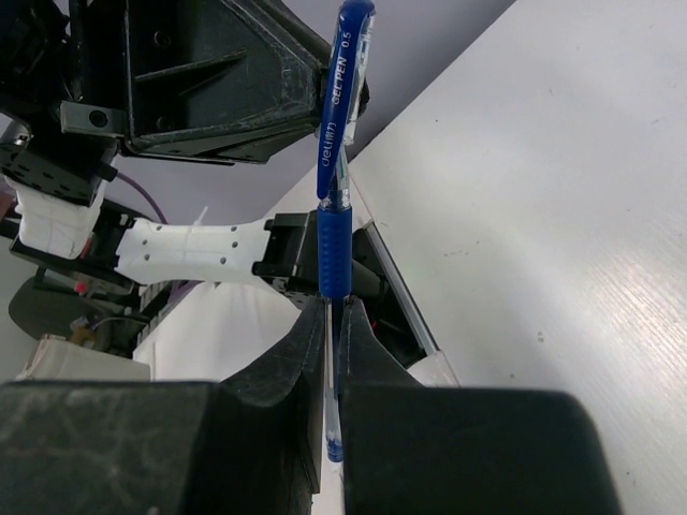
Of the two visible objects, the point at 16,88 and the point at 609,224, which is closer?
the point at 16,88

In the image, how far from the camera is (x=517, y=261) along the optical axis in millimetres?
389

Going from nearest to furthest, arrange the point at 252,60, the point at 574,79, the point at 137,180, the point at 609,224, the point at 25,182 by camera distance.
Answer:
the point at 252,60
the point at 25,182
the point at 609,224
the point at 574,79
the point at 137,180

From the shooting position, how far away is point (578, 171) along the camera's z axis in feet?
1.270

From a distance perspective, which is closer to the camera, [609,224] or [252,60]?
[252,60]

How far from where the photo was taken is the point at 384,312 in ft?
1.497

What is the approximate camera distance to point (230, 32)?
129 millimetres

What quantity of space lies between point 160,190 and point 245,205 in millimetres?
132

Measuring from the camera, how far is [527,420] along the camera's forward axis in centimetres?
3.2

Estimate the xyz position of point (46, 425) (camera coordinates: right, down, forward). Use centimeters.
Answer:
(-2.3, 1.3, 3.2)

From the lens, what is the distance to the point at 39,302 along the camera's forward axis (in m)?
2.142

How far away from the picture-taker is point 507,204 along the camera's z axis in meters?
0.423

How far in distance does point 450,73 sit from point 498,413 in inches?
24.18

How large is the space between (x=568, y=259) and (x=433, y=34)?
404 mm

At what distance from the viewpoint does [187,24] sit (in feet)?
0.471

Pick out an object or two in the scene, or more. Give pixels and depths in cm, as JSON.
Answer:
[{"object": "blue gel pen", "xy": [333, 204], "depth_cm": 11.8}]

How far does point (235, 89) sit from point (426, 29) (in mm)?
552

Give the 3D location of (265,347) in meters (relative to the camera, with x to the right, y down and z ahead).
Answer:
(-0.120, 0.128, 0.581)
